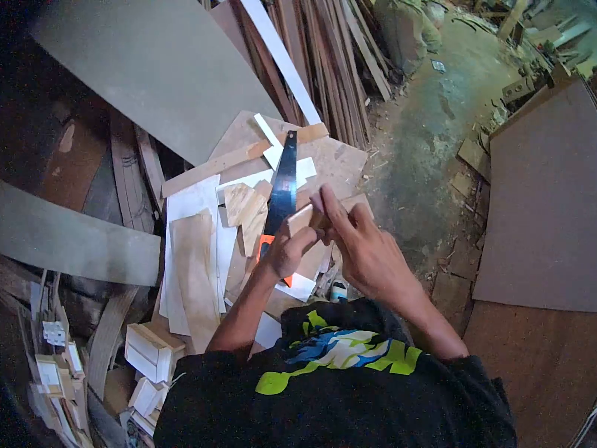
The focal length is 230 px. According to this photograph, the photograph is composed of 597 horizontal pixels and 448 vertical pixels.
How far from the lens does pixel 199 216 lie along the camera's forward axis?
701mm

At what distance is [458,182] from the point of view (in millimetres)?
1343

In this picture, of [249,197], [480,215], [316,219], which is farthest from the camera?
[480,215]

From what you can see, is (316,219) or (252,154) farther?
(252,154)

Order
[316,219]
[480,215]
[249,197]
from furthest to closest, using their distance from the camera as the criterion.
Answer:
[480,215] > [249,197] > [316,219]

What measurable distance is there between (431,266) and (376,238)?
1333mm

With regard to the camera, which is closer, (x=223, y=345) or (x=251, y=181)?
(x=223, y=345)

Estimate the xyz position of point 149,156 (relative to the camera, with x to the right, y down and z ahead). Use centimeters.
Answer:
(-57.2, -25.3, 70.7)

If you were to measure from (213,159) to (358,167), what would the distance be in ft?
1.70

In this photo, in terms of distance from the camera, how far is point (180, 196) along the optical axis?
0.76 m

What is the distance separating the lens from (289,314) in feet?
2.00

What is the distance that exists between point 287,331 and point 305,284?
0.16 metres

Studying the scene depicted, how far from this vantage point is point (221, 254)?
72.0cm

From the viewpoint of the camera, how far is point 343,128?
4.317ft

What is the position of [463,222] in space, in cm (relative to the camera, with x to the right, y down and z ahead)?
(112.7, -1.5, 128.4)

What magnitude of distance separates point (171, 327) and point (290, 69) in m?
1.15

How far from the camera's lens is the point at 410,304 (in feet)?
0.83

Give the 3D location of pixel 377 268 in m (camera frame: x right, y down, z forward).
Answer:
(0.092, 0.052, 0.253)

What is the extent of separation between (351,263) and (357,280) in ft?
0.08

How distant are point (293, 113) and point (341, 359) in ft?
4.02

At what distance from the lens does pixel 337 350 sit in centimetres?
31.3

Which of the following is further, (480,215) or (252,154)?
(480,215)

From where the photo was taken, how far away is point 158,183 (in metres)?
0.77
